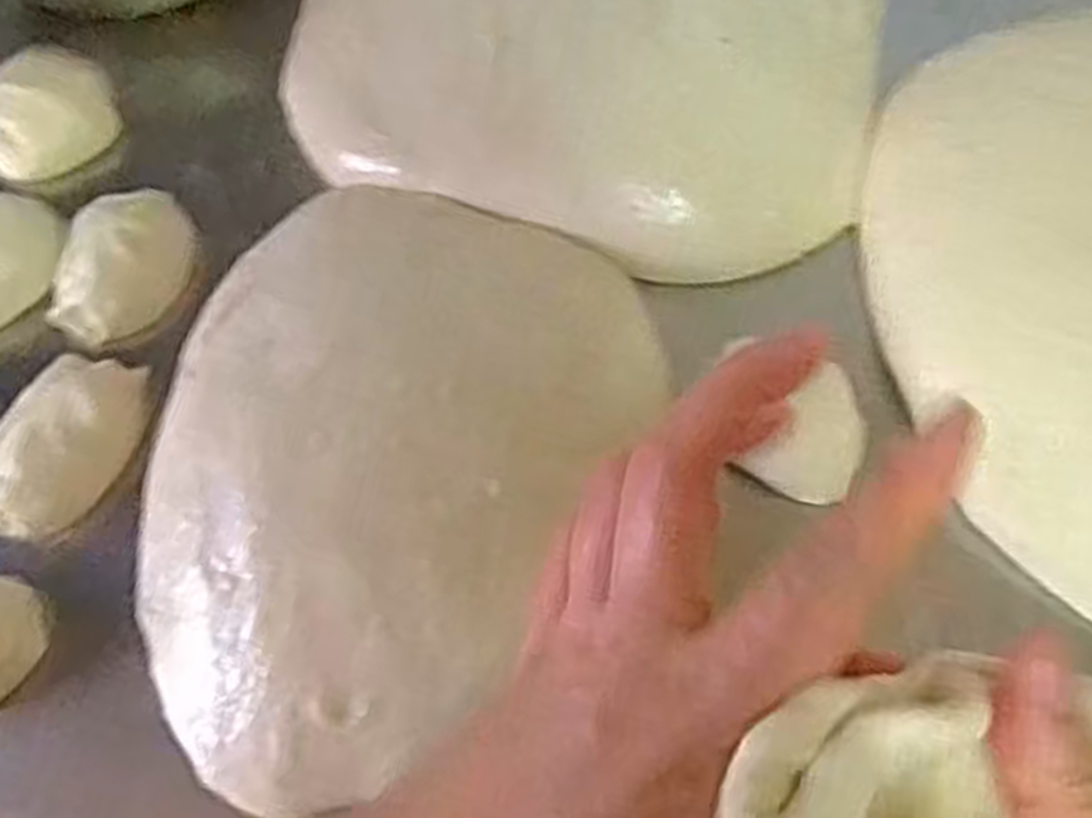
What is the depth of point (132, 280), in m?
0.59
